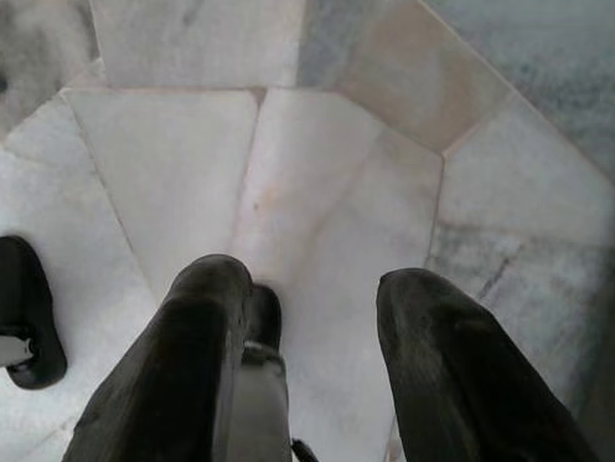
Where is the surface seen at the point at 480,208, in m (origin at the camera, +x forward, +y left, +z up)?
(0.653, -0.220, 0.029)

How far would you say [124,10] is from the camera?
60.5 centimetres

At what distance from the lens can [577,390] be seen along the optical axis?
67.5 centimetres

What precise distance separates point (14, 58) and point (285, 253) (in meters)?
0.41

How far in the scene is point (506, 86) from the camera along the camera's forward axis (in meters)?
0.65

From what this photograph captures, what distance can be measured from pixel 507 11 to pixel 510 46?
4.1 cm

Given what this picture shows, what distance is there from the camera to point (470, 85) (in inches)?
25.29

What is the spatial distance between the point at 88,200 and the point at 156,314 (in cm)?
60.1

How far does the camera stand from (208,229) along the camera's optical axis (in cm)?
63.2

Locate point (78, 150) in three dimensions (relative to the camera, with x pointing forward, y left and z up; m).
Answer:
(0.618, 0.291, 0.101)

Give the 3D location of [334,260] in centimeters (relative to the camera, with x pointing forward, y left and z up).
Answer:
(64.4, -3.3, -3.8)

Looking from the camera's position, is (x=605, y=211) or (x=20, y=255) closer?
(x=20, y=255)

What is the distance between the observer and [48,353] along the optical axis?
0.61m

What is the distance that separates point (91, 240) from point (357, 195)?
0.35m

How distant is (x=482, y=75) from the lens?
64.2 cm

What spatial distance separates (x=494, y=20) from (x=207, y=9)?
352mm

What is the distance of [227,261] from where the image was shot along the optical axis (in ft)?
0.32

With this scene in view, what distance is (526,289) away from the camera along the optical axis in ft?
2.17

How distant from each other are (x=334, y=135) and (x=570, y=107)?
302mm
